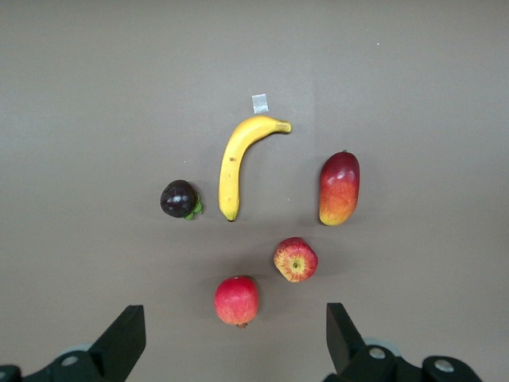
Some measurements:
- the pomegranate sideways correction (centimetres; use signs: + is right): -2
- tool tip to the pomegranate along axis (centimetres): 32
